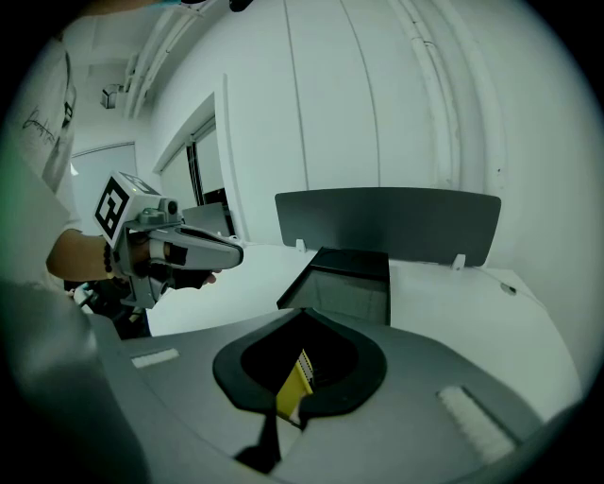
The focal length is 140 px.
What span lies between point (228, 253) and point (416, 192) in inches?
18.53

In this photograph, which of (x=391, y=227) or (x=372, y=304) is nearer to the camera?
(x=372, y=304)

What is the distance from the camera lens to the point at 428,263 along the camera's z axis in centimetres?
39.5

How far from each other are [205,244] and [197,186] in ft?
5.346

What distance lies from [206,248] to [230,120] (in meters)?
0.935

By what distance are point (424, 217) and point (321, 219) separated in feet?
1.115

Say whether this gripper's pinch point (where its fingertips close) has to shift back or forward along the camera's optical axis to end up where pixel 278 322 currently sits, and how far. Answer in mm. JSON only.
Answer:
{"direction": "back", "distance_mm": 20}

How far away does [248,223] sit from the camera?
0.865 metres

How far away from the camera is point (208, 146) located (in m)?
1.029

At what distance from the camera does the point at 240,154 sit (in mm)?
705

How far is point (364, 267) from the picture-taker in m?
0.332

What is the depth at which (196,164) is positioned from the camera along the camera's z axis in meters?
1.173

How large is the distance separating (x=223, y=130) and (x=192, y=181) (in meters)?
0.949

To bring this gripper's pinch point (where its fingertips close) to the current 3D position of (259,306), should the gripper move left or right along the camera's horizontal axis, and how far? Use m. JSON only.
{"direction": "left", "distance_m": 0.110}

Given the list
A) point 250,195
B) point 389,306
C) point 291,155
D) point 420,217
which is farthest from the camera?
point 250,195

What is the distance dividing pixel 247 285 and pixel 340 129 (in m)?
0.665

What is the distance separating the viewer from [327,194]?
1.525ft

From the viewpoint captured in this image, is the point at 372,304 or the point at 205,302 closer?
the point at 372,304

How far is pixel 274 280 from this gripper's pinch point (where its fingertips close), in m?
0.365

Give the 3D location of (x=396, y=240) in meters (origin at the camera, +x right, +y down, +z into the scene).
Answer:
(0.307, 0.004, 0.422)

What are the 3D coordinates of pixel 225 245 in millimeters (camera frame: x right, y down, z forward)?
(-89, 7, 150)

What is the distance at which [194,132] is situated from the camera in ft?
3.325

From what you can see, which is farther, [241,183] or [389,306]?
[241,183]

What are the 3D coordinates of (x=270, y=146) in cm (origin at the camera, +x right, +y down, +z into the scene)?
(-16.1, -45.3, 61.3)

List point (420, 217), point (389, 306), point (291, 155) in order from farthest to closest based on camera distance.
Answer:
point (291, 155)
point (420, 217)
point (389, 306)

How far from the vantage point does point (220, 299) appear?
381mm

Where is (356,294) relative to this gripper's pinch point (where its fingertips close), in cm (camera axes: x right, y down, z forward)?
(11.6, 6.2, 17.0)
